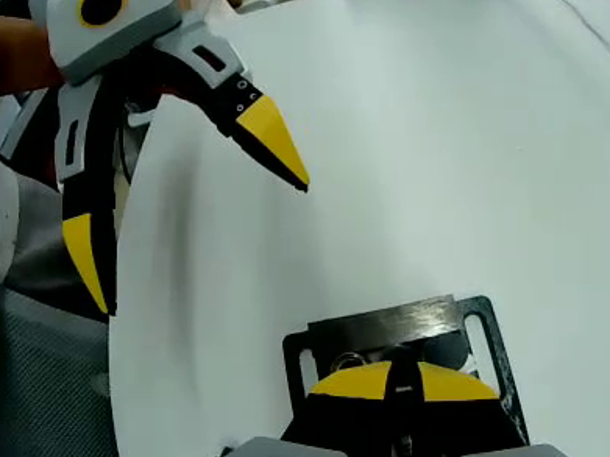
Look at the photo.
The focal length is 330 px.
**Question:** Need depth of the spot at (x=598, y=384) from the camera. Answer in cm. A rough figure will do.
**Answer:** 13 cm, roughly.

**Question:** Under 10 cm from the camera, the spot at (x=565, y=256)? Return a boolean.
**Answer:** False

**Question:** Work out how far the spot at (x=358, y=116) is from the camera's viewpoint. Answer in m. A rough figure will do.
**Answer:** The camera is 0.29 m from the spot at (x=358, y=116).

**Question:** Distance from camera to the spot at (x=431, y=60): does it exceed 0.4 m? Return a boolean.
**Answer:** False

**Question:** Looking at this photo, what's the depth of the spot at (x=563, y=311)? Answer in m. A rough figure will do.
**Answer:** Looks like 0.17 m.

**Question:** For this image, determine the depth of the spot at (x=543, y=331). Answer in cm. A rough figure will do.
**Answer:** The camera is 16 cm from the spot at (x=543, y=331).

